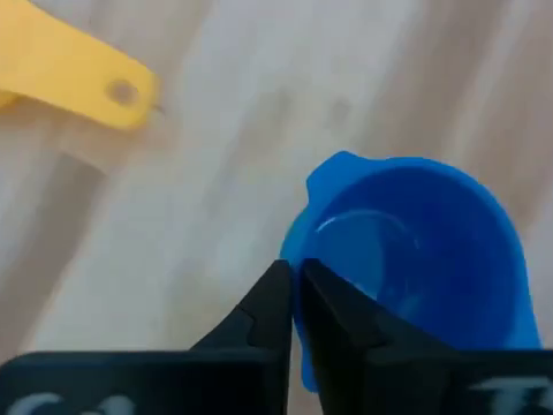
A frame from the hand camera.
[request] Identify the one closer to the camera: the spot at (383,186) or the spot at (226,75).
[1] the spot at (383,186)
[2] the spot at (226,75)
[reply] 1
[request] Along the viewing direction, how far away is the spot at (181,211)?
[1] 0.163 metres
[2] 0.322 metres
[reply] 1
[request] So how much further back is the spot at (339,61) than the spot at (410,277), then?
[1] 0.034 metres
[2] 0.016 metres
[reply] 1
